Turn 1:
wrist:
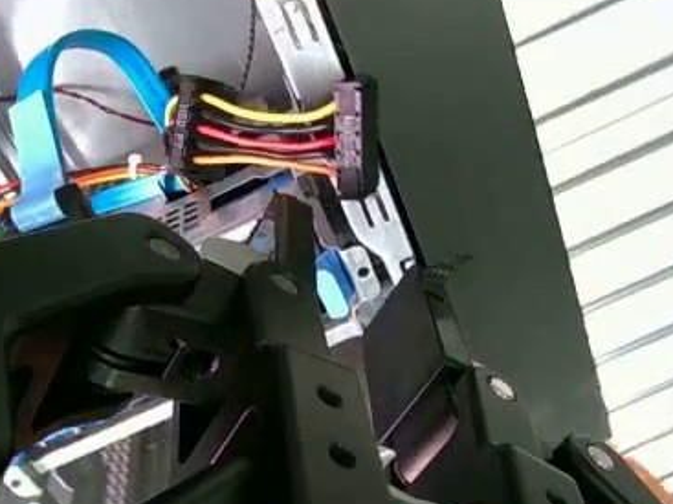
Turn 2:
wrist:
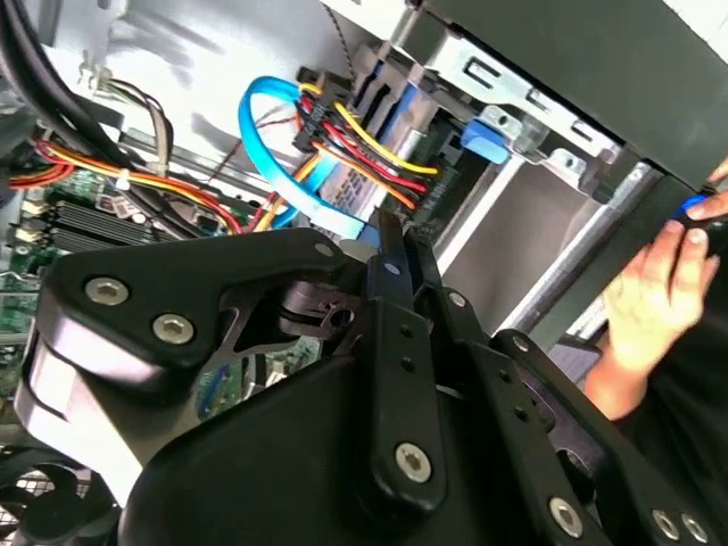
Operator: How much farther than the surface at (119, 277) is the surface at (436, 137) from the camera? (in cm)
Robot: 9.3
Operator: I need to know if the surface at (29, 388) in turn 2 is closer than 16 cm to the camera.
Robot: yes
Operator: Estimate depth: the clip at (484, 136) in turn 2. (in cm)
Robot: 15.6
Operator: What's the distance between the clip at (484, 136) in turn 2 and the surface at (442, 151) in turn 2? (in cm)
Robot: 1.7
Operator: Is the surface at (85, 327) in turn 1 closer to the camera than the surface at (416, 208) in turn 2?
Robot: yes
